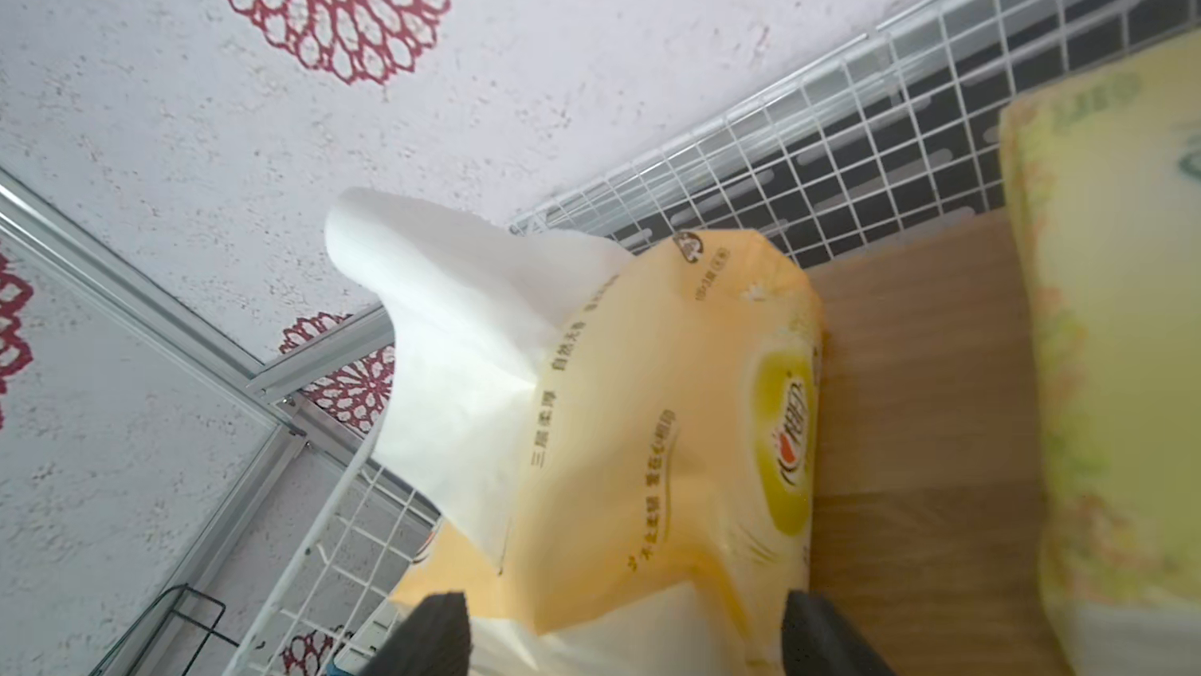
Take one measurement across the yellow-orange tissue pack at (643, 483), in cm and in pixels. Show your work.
Real size ≈ 11.0 cm
Edge pixels: (385, 465), (810, 495)
Size in the image = √((810 - 385)² + (495 - 465)²) = 426 px
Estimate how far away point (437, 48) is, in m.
0.356
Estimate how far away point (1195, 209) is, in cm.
8.3
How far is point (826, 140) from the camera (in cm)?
32.1
